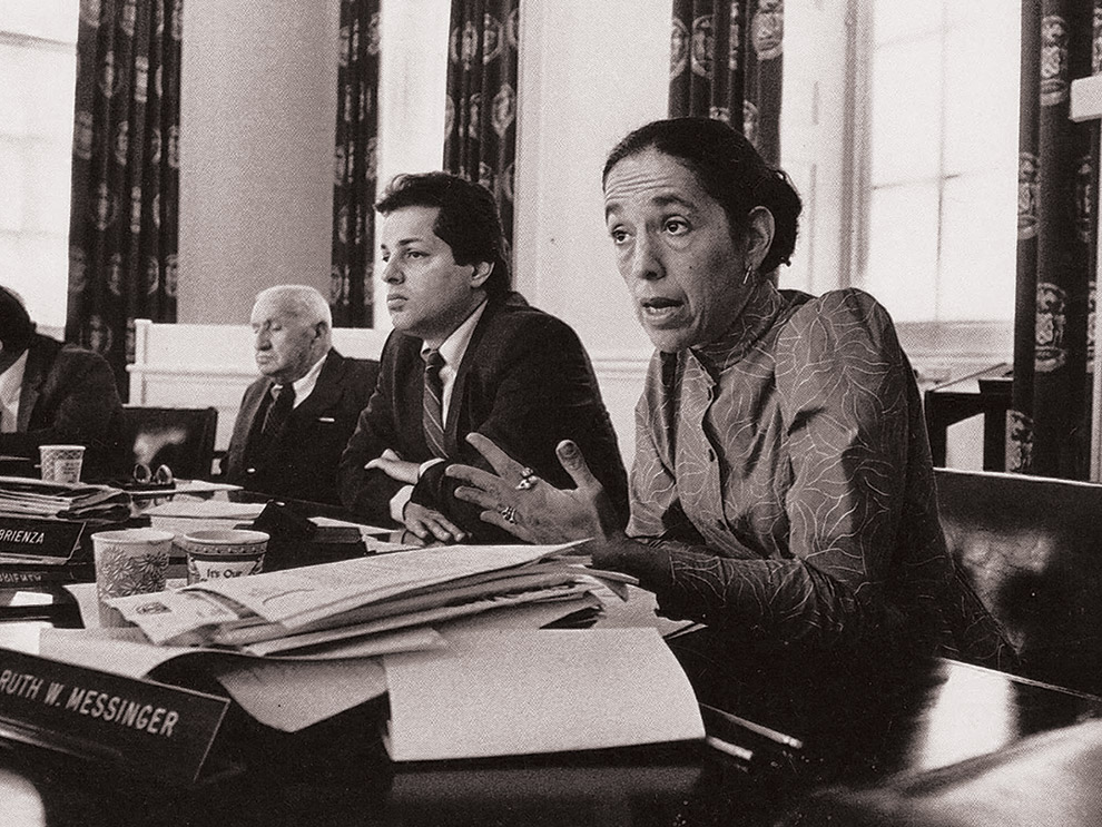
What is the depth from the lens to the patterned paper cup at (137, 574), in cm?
107.5
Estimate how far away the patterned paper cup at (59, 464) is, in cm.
218.4
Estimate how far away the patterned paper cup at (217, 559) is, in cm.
109.9
